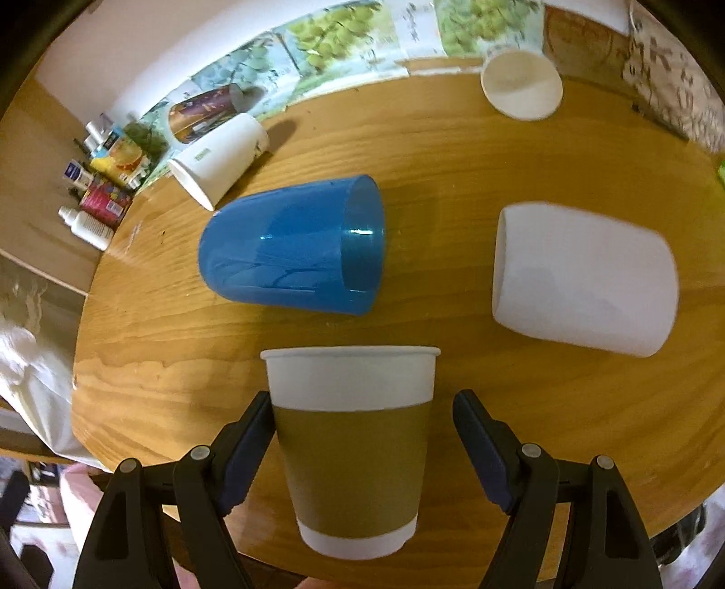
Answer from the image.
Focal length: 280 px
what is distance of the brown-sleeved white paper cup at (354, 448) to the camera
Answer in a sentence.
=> Relative to the camera, the brown-sleeved white paper cup at (354, 448) sits at a depth of 3.2 inches.
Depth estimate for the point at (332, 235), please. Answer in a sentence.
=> The distance between the lens and the point at (332, 235) is 4.3 inches.
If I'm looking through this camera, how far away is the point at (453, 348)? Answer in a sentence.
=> The range from the camera to the point at (453, 348) is 5.5 inches.
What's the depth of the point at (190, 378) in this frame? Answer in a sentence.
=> Looking through the camera, the point at (190, 378) is about 7.1 inches away.
